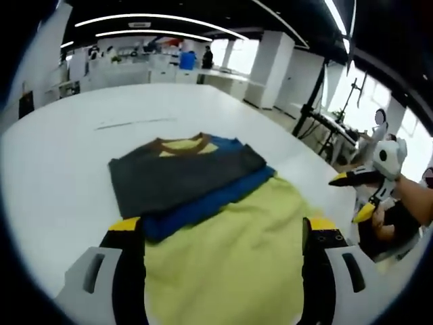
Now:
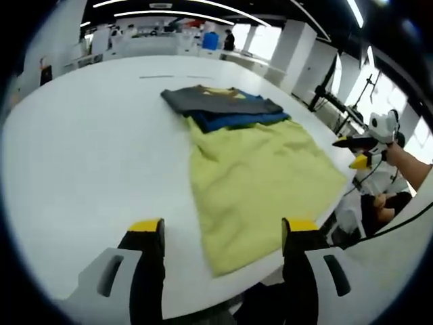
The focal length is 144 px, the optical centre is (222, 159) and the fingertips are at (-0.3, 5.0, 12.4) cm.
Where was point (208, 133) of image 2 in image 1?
[161, 241]
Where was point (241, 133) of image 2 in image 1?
[208, 229]
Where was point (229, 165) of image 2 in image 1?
[192, 289]
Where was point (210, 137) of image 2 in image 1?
[164, 248]
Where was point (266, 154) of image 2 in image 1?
[241, 252]
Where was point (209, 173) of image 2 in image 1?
[169, 306]
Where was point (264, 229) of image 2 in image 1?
out of view
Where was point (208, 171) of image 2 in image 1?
[167, 303]
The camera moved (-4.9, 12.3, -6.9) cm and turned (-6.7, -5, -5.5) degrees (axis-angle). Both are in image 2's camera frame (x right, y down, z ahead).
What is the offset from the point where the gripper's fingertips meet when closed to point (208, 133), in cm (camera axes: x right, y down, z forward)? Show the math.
In image 1: (161, 241)
Lens distortion: too large to triangulate
Estimated depth: about 23.4 cm
Right of the camera: about -2.2 cm
Down from the camera: about -4.4 cm
From the fingertips = (right, down, depth) - fingertips = (-2.2, -4.4, 23.4) - (-0.3, 5.0, 12.4) = (-1.9, -9.4, 11.0) cm
Would the fingertips close on that exact spot? no
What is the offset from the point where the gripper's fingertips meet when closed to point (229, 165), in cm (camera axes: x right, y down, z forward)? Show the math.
In image 1: (192, 289)
Lens distortion: too large to triangulate
Estimated depth: about 19.6 cm
Right of the camera = (x - centre x) * depth / focal length = (229 - 222) * 19.6 / 144 = 1.0 cm
Down from the camera = (y - centre y) * depth / focal length = (165 - 159) * 19.6 / 144 = 0.8 cm
From the fingertips = (right, down, depth) - fingertips = (1.0, 0.8, 19.6) - (-0.3, 5.0, 12.4) = (1.3, -4.2, 7.2) cm
Would the fingertips close on that exact spot? no
